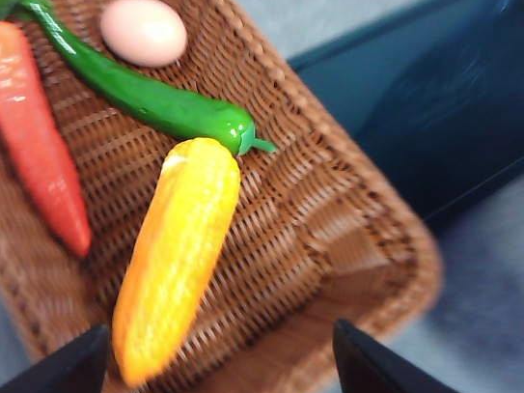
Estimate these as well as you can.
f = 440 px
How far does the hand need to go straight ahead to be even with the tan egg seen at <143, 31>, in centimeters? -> approx. 21.1cm
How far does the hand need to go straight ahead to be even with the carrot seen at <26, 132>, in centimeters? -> approx. 15.0cm
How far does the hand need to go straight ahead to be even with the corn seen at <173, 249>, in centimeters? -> approx. 10.7cm
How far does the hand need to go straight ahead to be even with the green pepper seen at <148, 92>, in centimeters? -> approx. 19.2cm
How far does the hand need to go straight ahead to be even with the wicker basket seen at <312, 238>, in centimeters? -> approx. 15.5cm
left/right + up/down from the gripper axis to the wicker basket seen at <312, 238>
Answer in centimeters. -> 5.6cm to the right, then 3.3cm down
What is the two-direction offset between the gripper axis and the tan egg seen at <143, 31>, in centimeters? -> 5.3cm to the left, then 9.1cm up
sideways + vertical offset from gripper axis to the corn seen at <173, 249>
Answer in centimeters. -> 2.7cm to the left, then 2.0cm down
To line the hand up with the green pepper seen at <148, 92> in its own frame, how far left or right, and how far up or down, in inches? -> 1.9in to the left, then 2.1in up
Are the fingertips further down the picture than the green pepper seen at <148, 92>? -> yes
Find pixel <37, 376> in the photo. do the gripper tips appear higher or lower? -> higher
